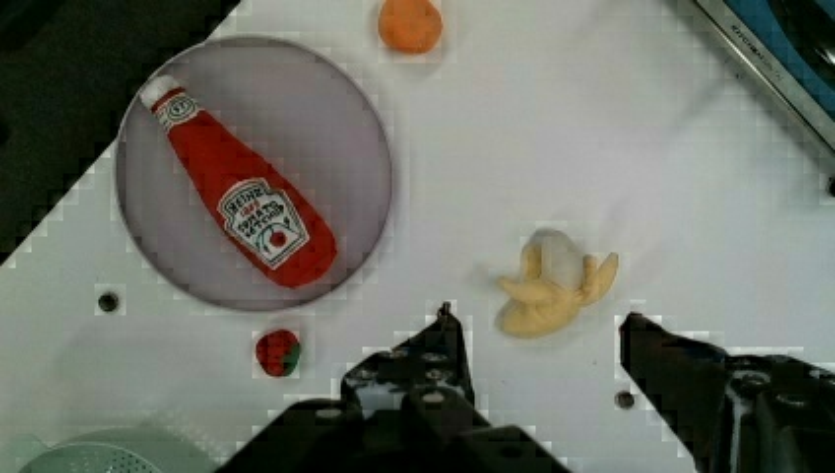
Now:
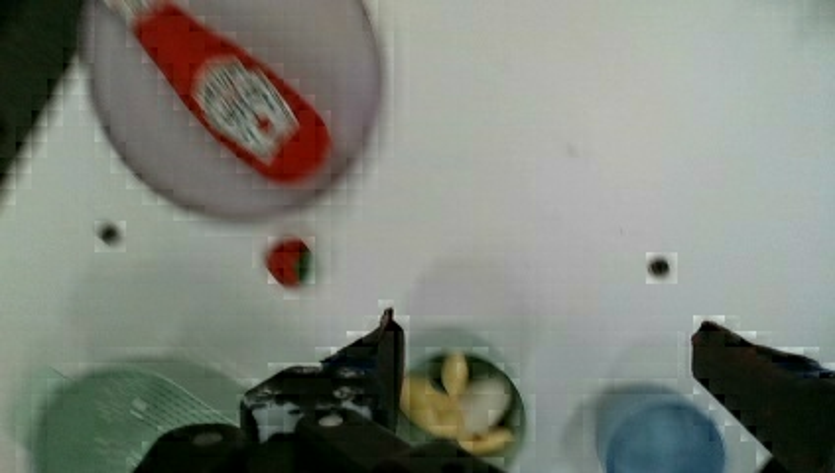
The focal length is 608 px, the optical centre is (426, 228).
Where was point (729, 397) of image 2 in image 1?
on the gripper
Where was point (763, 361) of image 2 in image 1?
on the gripper
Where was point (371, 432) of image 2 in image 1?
on the gripper
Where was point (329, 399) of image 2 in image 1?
on the gripper
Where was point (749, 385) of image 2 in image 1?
on the gripper
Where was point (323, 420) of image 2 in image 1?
on the gripper
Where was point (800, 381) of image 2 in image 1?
on the gripper
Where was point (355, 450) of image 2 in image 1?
on the gripper
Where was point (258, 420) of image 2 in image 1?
on the gripper
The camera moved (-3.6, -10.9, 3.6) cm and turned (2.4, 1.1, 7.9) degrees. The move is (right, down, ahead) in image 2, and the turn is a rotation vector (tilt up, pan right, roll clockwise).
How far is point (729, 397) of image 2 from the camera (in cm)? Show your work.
Match in image 1: it moves with the camera, so can't triangulate
Depth by eye ≈ 14.8 cm
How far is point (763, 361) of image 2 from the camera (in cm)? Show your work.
Match in image 1: it moves with the camera, so can't triangulate
Depth by eye ≈ 13.8 cm
